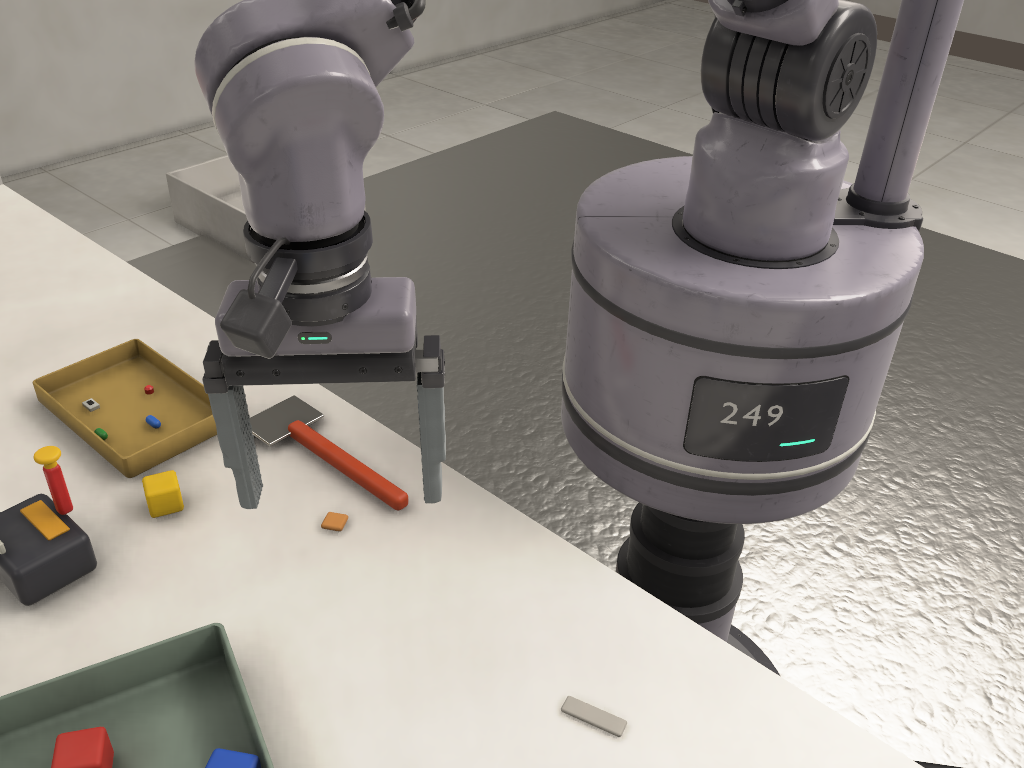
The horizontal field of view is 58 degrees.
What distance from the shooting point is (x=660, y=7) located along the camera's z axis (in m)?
6.05

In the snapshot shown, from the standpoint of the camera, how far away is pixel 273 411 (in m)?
1.04

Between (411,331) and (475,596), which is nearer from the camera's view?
(411,331)

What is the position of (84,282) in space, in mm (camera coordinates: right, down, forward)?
(-590, -140, 1286)

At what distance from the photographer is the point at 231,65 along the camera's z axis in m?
0.44

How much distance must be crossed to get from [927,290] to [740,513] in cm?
234.3

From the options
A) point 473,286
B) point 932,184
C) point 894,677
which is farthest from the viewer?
point 932,184

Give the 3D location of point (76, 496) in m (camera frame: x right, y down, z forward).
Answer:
(-0.436, 0.113, 0.932)

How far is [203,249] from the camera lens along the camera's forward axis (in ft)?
9.95

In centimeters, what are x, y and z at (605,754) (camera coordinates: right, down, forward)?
(7.2, 28.4, 71.4)

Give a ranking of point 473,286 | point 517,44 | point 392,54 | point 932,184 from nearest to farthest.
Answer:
point 392,54
point 473,286
point 932,184
point 517,44

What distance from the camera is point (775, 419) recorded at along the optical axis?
0.86 m

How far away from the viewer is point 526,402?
2394mm

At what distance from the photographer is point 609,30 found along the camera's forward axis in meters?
5.53

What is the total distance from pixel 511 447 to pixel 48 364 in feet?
4.15

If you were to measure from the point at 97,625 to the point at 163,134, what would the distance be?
3.52 metres

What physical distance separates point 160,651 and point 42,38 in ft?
11.02

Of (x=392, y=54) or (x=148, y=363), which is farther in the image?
(x=148, y=363)

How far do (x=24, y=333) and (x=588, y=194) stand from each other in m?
0.74

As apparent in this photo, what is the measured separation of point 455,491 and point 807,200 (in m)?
0.44

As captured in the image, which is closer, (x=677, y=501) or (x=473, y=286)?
(x=677, y=501)

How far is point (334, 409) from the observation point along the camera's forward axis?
106.4 centimetres

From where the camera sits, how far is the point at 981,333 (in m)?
2.75
